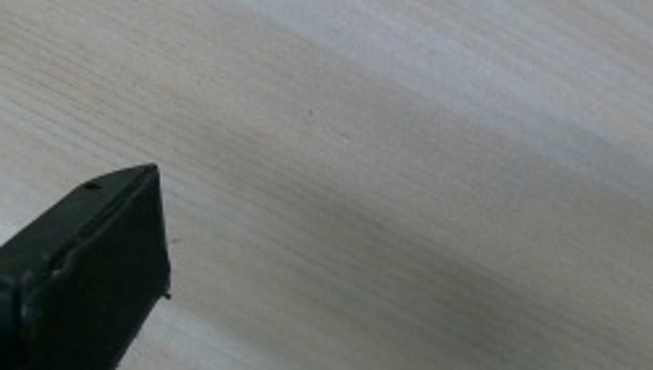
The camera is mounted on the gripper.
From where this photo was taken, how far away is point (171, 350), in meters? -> That's 0.135 m.
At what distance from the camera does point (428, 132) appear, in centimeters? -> 14.0 cm.
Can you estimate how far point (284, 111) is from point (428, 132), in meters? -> The distance is about 0.036 m.
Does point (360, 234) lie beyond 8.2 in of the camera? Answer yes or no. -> No
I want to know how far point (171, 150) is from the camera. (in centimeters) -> Its depth is about 14.0 cm.
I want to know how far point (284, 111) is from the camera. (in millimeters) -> Somewhere near 141 mm.
